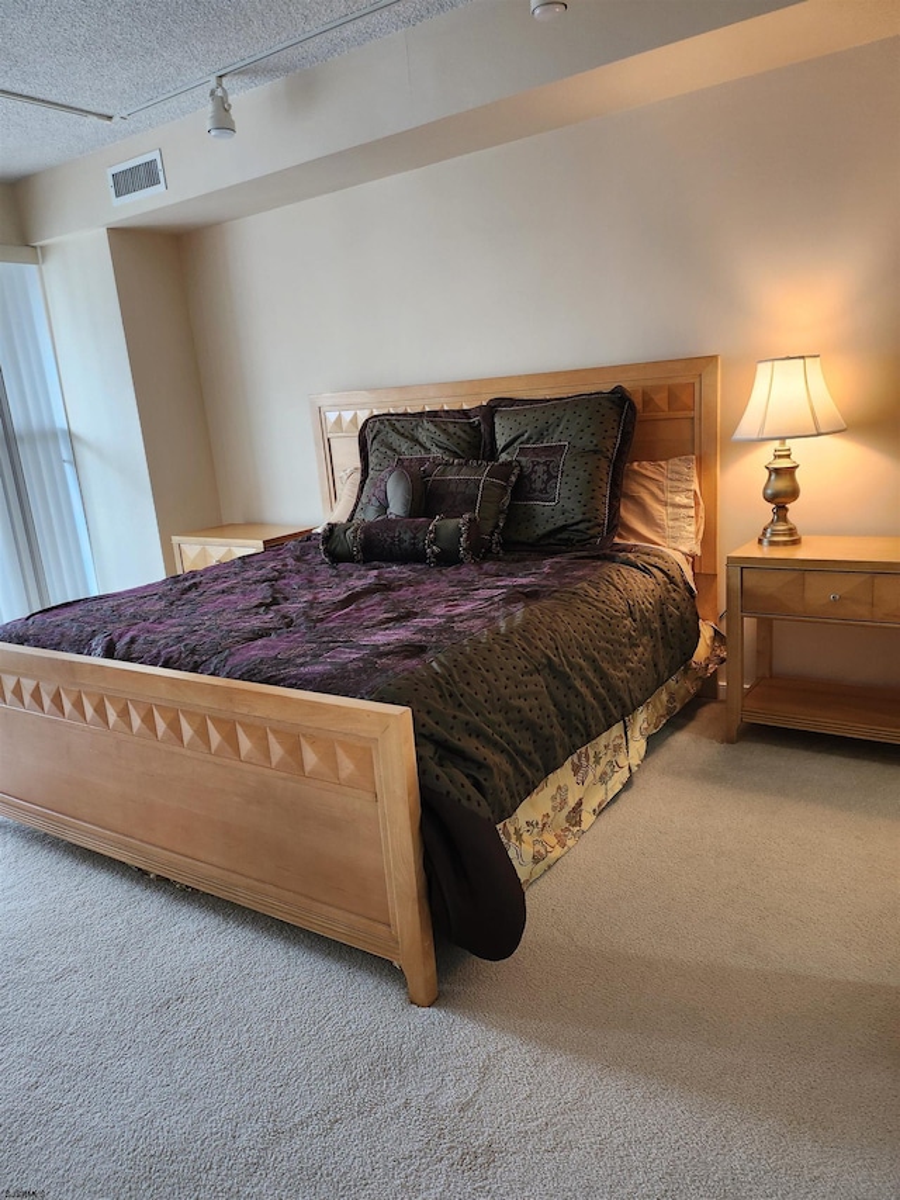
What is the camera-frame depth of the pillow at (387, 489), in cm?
312.8
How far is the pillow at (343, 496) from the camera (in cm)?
367.4
